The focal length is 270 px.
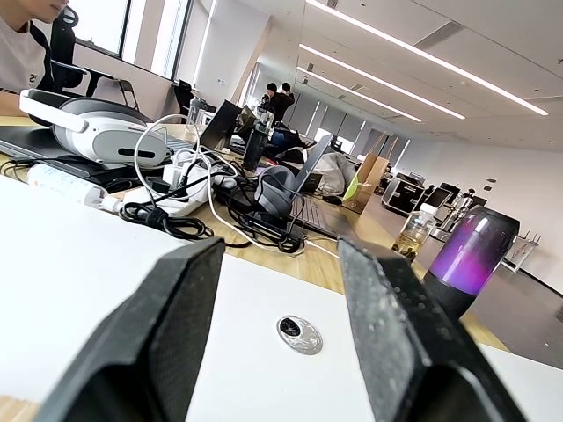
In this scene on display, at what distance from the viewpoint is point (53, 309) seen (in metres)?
0.23

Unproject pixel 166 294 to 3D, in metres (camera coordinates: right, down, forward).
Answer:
(-0.027, 0.016, 0.062)

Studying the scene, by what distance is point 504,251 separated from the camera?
1.533 ft

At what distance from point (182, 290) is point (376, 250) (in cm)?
5.6

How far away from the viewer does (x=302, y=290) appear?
40.6 centimetres

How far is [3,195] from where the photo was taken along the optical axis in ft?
1.11

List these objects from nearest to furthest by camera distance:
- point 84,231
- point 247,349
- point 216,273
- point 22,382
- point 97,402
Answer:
point 97,402 → point 216,273 → point 22,382 → point 247,349 → point 84,231

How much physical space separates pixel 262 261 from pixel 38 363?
0.31 metres

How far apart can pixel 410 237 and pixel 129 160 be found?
676 millimetres

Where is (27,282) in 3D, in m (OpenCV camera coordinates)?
(-0.231, 0.051, 0.240)

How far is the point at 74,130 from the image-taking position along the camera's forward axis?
45.1cm

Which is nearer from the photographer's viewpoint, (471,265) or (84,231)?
(84,231)

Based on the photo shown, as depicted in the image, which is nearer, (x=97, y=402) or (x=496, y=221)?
(x=97, y=402)

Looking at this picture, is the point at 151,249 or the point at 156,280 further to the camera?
the point at 151,249

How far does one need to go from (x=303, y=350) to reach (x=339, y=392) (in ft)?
0.17

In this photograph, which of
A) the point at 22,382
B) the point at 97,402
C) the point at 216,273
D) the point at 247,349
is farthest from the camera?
the point at 247,349

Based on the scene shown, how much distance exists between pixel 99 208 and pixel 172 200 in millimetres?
110

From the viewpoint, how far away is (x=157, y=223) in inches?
15.99

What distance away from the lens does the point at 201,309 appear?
79 millimetres

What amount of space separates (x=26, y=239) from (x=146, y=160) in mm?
289

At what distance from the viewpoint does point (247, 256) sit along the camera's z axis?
0.46m

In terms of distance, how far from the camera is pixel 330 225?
810 mm

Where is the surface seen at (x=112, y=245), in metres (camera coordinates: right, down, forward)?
(-0.211, 0.023, 0.333)
